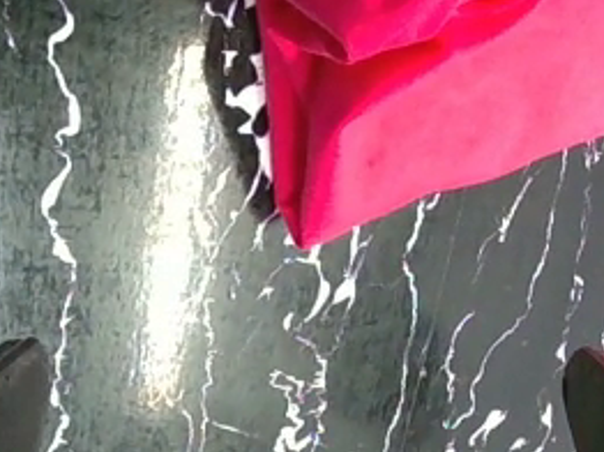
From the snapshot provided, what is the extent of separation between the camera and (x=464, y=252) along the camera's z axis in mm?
342

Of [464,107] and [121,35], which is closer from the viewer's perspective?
[121,35]

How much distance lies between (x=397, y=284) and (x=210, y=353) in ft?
0.257

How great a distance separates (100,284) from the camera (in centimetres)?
25.2

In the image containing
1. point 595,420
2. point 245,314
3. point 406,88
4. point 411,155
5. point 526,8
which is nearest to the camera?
point 595,420

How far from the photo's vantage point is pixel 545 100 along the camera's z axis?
28.2cm

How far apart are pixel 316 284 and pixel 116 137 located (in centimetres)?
9.3

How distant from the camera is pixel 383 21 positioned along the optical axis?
20.5cm

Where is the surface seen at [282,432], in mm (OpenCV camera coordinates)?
(-7, 73, 316)

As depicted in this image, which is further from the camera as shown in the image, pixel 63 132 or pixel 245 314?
pixel 245 314

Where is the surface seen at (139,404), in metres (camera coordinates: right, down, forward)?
(-0.050, 0.055, 0.274)

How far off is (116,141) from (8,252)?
0.132 ft

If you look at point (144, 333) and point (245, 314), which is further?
point (245, 314)

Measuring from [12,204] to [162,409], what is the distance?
86 mm

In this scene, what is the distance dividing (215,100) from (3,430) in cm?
14.2

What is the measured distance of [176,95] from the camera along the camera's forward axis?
0.809ft

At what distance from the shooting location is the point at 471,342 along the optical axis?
1.195ft

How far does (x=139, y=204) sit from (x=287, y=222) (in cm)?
5.0

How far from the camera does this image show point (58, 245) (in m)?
0.241

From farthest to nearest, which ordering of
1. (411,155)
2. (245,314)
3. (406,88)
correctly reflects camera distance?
(245,314)
(411,155)
(406,88)

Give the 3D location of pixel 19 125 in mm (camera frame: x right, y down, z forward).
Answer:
(-70, -25, 223)

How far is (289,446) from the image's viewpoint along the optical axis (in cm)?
32.1

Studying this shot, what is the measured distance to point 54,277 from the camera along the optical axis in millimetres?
243
